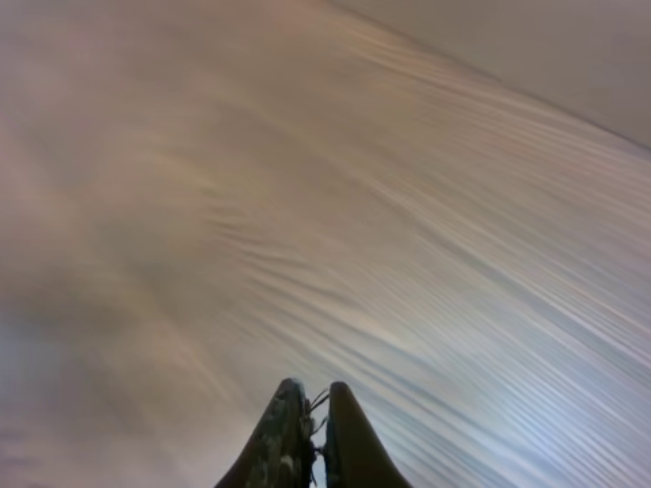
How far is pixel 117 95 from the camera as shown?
53.5cm

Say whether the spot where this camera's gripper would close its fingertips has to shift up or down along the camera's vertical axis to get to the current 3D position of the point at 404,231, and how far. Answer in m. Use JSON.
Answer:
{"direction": "up", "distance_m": 0.046}

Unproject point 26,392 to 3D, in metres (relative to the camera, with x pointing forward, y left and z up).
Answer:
(0.402, 0.276, -0.137)

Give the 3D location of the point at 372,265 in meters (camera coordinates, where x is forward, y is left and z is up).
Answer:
(0.377, -0.040, -0.018)

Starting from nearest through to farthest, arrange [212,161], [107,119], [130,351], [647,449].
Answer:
[647,449]
[130,351]
[212,161]
[107,119]

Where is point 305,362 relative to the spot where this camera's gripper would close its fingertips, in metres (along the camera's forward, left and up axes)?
(0.262, 0.015, -0.062)

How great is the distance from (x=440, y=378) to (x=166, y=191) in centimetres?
32.3

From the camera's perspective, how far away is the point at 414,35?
46.6cm

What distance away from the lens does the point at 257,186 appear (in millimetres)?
436

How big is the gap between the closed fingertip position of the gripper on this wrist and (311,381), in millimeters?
266

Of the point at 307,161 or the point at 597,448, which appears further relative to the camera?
the point at 307,161

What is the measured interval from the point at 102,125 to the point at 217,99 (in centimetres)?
14.8

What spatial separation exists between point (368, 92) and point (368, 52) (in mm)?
56

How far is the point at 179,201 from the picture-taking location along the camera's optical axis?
0.449 m

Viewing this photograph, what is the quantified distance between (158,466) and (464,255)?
300 mm

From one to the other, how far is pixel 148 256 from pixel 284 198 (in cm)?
14.5

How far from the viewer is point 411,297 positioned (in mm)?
359

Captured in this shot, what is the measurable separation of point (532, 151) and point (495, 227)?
0.267ft

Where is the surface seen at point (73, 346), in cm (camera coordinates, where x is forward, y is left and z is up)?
(41.0, 23.6, -9.6)

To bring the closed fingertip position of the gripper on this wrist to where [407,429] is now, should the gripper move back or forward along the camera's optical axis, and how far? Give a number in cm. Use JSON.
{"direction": "forward", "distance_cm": 22.6}

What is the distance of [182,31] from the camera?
0.556 m

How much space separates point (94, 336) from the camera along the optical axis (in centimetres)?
40.9

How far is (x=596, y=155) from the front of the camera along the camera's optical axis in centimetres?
37.2

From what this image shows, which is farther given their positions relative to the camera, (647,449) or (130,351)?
(130,351)

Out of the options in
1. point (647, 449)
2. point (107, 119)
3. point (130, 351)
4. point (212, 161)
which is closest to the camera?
point (647, 449)

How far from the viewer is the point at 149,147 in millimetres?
489

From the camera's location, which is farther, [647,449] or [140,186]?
[140,186]
